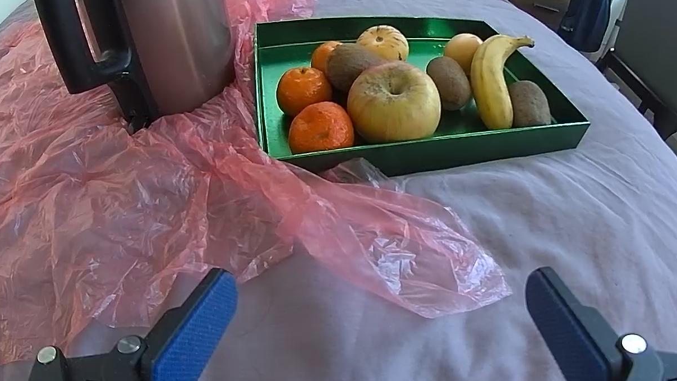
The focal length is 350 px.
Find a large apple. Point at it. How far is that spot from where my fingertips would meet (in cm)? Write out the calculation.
Where the fingertips would meet: pixel (383, 263), depth ≈ 12.9 cm
Large apple: pixel (392, 100), depth ≈ 22.6 cm
Forward = object depth - fingertip depth = 22.6 - 12.9 = 9.7 cm
Right of the fingertips ≈ 0.7 cm
Down from the fingertips ≈ -8.2 cm
Distance = sqrt(forward^2 + right^2 + down^2) = sqrt(9.7^2 + 0.7^2 + (-8.2)^2) = 12.7 cm
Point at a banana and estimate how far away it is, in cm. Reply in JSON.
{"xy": [486, 72], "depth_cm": 29.9}
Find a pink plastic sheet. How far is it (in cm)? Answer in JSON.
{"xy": [137, 222], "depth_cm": 16.9}
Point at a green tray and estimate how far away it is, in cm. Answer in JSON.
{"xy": [284, 45], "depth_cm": 36.2}
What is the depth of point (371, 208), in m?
0.193
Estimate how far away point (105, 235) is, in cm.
15.5
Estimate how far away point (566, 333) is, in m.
0.076
